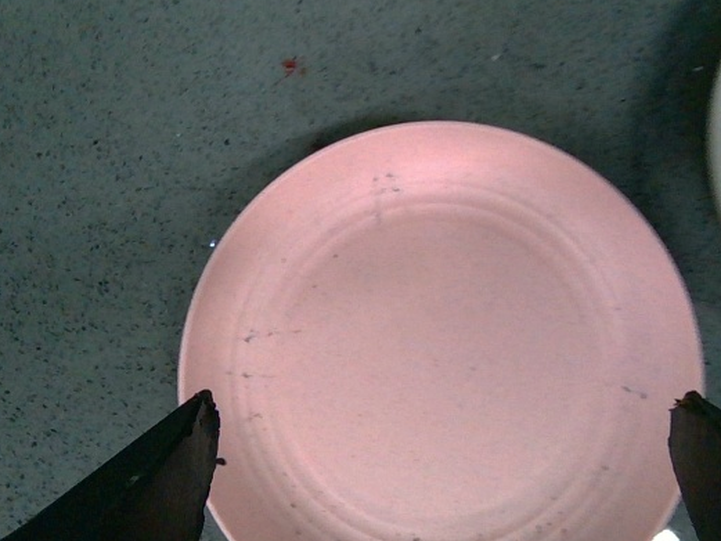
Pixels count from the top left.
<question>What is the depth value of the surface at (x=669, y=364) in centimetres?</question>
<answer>From the lens, the surface at (x=669, y=364) is about 23.3cm away.</answer>
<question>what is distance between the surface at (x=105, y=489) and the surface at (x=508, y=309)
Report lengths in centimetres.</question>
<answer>Taking depth into account, the surface at (x=105, y=489) and the surface at (x=508, y=309) are 21.0cm apart.</answer>
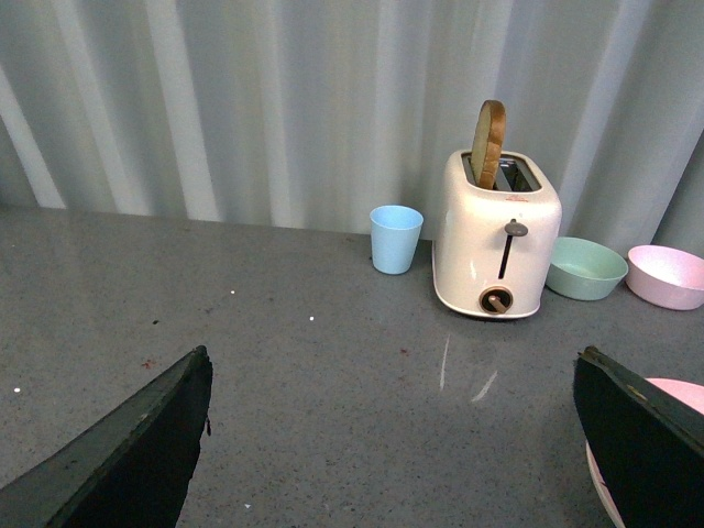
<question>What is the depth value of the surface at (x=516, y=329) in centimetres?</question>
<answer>From the lens, the surface at (x=516, y=329) is about 55.1cm away.</answer>
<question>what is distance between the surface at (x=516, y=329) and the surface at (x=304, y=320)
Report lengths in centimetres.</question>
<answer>Taking depth into account, the surface at (x=516, y=329) and the surface at (x=304, y=320) are 26.7cm apart.</answer>
